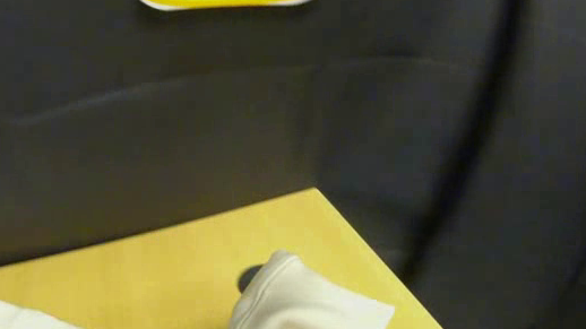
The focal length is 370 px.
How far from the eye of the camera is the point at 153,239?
425mm

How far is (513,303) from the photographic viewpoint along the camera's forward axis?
518 mm

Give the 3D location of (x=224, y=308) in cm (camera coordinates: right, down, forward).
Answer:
(-6.6, 16.3, 33.3)

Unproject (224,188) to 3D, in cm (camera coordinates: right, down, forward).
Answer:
(-8.4, 3.3, 44.2)

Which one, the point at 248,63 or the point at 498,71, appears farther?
the point at 498,71

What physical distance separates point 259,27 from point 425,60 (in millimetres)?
240

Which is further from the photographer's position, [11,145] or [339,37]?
[339,37]

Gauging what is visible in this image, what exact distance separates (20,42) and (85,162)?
0.509ft

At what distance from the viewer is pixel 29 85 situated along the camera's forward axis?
242 millimetres

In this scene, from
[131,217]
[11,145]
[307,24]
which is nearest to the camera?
[11,145]

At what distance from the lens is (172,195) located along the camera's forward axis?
41.0 centimetres

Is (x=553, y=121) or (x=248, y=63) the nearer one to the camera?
(x=248, y=63)

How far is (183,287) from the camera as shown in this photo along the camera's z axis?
357 mm

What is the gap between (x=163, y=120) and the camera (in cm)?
33.7

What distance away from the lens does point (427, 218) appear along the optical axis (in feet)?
2.019

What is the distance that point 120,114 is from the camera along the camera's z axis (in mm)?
309

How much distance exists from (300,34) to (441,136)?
314 millimetres

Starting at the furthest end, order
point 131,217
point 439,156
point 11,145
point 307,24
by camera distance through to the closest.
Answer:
point 439,156 > point 131,217 > point 307,24 > point 11,145

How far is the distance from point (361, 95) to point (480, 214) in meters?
0.306

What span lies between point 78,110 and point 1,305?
0.284m

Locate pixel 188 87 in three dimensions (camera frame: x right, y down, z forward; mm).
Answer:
(-97, -84, 326)

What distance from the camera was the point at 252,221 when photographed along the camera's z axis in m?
0.461

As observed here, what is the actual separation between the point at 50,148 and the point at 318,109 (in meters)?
0.296
